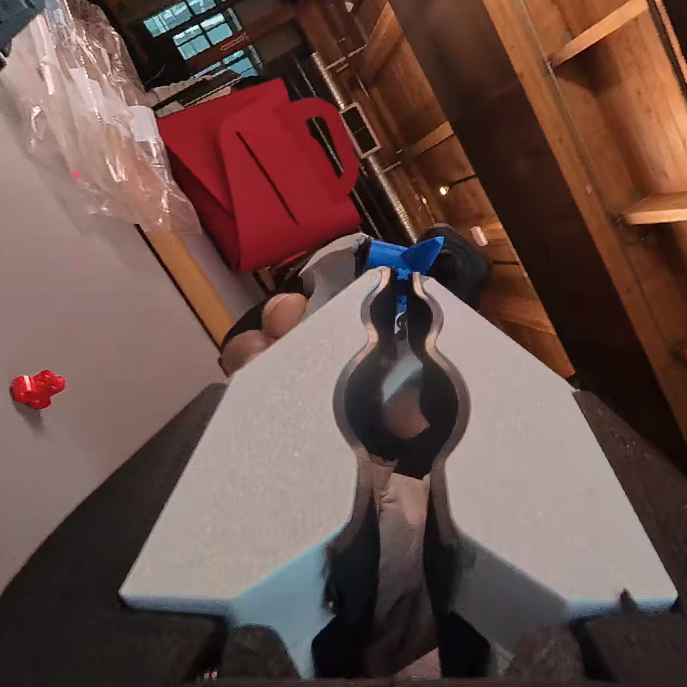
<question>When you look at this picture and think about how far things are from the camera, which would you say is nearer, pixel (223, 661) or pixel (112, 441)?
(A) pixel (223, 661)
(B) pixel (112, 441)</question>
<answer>A</answer>
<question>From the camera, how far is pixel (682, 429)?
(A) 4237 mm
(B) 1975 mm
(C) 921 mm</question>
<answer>A</answer>
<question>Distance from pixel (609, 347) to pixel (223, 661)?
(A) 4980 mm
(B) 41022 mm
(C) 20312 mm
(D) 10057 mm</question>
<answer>A</answer>
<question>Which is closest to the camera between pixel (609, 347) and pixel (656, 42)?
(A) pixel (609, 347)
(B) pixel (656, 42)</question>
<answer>B</answer>
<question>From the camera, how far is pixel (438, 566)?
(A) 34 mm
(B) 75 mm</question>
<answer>B</answer>
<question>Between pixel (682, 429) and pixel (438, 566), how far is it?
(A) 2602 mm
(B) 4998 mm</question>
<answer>B</answer>
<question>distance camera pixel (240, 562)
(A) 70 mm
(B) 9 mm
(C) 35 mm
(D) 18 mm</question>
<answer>A</answer>
